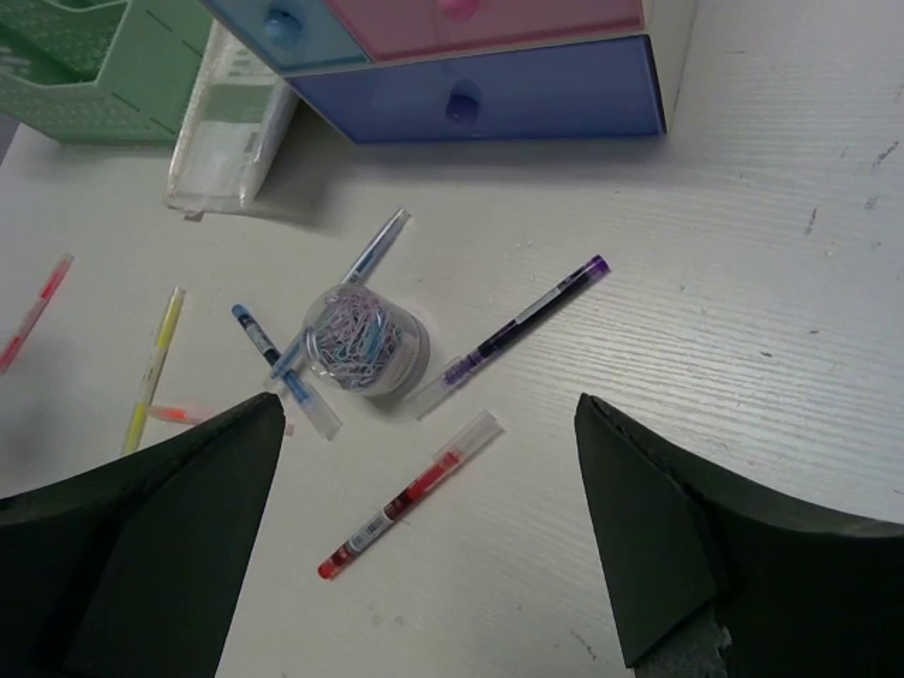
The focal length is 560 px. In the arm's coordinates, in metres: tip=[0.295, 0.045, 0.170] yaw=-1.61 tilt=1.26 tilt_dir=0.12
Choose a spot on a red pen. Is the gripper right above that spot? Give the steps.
Red pen: at (485, 427)
Going straight down, the gripper lands at: (576, 470)
Gap right in the picture ≈ -0.049 m
Gap up in the picture ≈ 0.026 m
Picture right, in the arm's axes = (cos(yaw), sin(yaw)) = (cos(-1.61), sin(-1.61)) = (-0.039, -0.999)
Picture up, in the arm's axes = (-sin(yaw), cos(yaw)) = (0.999, -0.039)
Move = gap right × picture right + gap up × picture up = -0.049 × (-0.039, -0.999) + 0.026 × (0.999, -0.039) = (0.028, 0.048) m
Target = tip + move = (0.295, 0.045) + (0.028, 0.048) = (0.323, 0.093) m
Length of the move = √(0.028² + 0.048²) = 0.056 m
Lined up (within 0.02 m)? 0.056 ≥ 0.02, so no
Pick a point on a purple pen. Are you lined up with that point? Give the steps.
Purple pen: at (459, 370)
Going straight down, the gripper lands at: (576, 470)
Gap right in the picture ≈ -0.063 m
Gap up in the picture ≈ 0.060 m
Picture right, in the arm's axes = (cos(yaw), sin(yaw)) = (cos(-1.61), sin(-1.61)) = (-0.039, -0.999)
Picture up, in the arm's axes = (-sin(yaw), cos(yaw)) = (0.999, -0.039)
Move = gap right × picture right + gap up × picture up = -0.063 × (-0.039, -0.999) + 0.060 × (0.999, -0.039) = (0.062, 0.061) m
Target = tip + move = (0.295, 0.045) + (0.062, 0.061) = (0.357, 0.106) m
Length of the move = √(0.062² + 0.061²) = 0.087 m
Lined up (within 0.02 m)? 0.087 ≥ 0.02, so no
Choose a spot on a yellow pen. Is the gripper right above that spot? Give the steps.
Yellow pen: at (167, 325)
Going straight down, the gripper lands at: (576, 470)
Gap right in the picture ≈ -0.335 m
Gap up in the picture ≈ 0.134 m
Picture right, in the arm's axes = (cos(yaw), sin(yaw)) = (cos(-1.61), sin(-1.61)) = (-0.039, -0.999)
Picture up, in the arm's axes = (-sin(yaw), cos(yaw)) = (0.999, -0.039)
Move = gap right × picture right + gap up × picture up = -0.335 × (-0.039, -0.999) + 0.134 × (0.999, -0.039) = (0.147, 0.329) m
Target = tip + move = (0.295, 0.045) + (0.147, 0.329) = (0.442, 0.374) m
Length of the move = √(0.147² + 0.329²) = 0.360 m
Lined up (within 0.02 m)? 0.360 ≥ 0.02, so no
